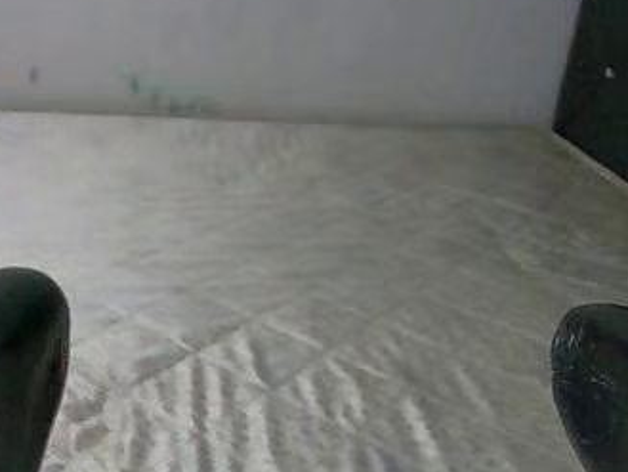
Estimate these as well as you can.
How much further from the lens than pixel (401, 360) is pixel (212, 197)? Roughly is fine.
320 mm
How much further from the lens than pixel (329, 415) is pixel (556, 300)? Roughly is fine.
246 mm
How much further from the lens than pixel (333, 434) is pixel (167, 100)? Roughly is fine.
753 mm
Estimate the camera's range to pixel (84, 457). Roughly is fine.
617 mm
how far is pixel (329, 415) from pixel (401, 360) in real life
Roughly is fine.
126 mm
